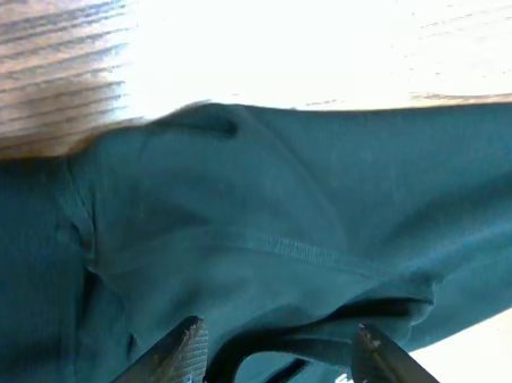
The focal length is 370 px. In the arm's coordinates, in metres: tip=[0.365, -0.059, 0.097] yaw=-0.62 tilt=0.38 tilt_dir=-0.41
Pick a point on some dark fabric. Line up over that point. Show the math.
Dark fabric: pixel (257, 194)
Spot straight below the gripper: (205, 200)
Offset right in the picture ~ 0.027 m
Offset up in the picture ~ 0.000 m
Picture right, in the arm's axes = (cos(yaw), sin(yaw)) = (cos(-0.62), sin(-0.62)) = (0.814, -0.581)
Picture up, in the arm's axes = (-sin(yaw), cos(yaw)) = (0.581, 0.814)
Move = offset right * picture right + offset up * picture up = 0.027 * (0.814, -0.581) + 0.000 * (0.581, 0.814) = (0.022, -0.016) m
Target = tip + move = (0.365, -0.059) + (0.022, -0.016) = (0.387, -0.075) m
Distance to move = sqrt(0.022**2 + (-0.016)**2) = 0.027 m
Already lined up (within 0.02 m)? 0.027 >= 0.02, so no
